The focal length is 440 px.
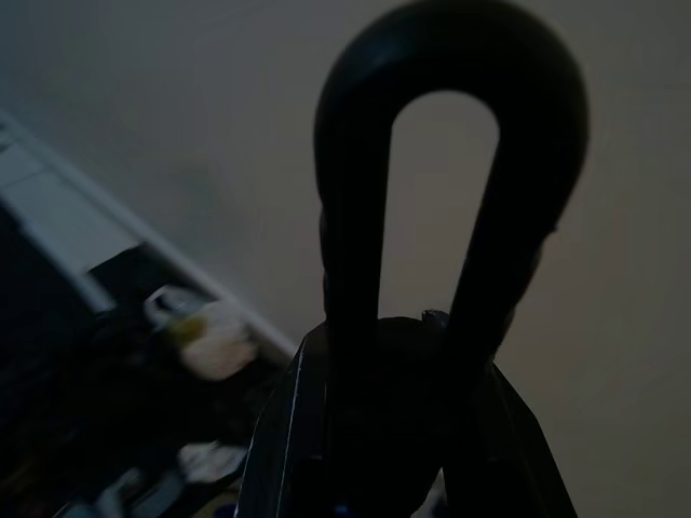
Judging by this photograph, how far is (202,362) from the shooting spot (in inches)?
30.43

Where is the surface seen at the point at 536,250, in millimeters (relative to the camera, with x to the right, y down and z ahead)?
(27, -1, 60)

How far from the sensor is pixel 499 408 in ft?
0.237

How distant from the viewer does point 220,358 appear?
783 millimetres

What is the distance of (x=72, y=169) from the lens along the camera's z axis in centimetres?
113.1

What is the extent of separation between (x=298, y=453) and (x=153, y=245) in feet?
3.314

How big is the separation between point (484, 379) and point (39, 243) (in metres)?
1.251

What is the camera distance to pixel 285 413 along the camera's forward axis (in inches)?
2.80

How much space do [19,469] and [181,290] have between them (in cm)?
37.1

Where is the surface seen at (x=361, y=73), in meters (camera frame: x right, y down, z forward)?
(0.002, -0.020, 0.049)

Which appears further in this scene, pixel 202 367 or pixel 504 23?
pixel 202 367

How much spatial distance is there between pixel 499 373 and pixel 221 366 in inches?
30.36

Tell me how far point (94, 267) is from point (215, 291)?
0.358 meters

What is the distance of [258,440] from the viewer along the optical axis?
0.224 ft

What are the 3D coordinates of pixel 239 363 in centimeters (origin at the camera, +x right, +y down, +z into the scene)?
(-19.1, 20.1, 80.8)

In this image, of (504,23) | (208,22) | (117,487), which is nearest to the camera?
(504,23)

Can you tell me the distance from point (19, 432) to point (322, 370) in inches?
33.48

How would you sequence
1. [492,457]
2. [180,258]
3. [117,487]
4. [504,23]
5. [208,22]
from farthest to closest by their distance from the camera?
[180,258] → [117,487] → [208,22] → [492,457] → [504,23]

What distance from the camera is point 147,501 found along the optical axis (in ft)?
2.216

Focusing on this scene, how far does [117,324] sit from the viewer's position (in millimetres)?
773

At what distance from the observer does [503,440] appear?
0.221ft

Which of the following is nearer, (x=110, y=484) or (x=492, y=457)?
(x=492, y=457)

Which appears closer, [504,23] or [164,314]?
[504,23]
